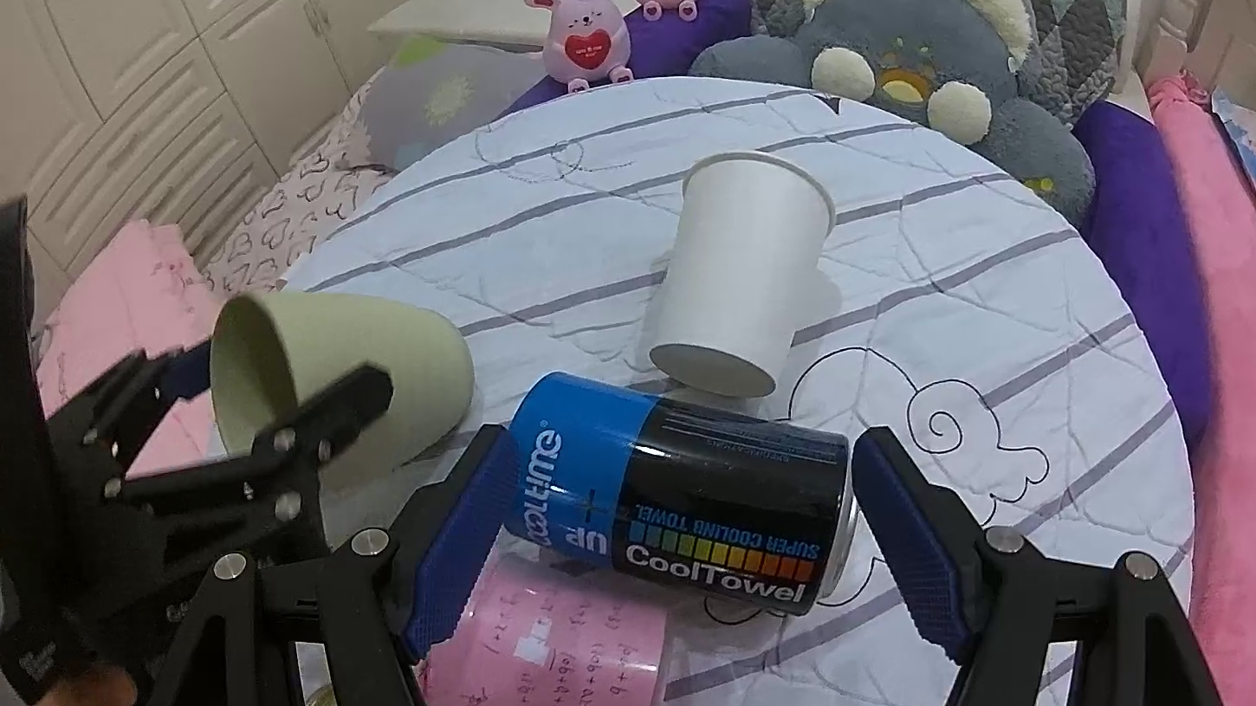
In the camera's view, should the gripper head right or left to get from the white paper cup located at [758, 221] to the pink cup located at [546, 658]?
Left.
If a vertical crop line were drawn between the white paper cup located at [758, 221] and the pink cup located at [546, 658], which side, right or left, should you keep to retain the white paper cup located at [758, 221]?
Right.
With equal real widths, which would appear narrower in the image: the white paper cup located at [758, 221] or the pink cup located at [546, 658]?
The white paper cup.
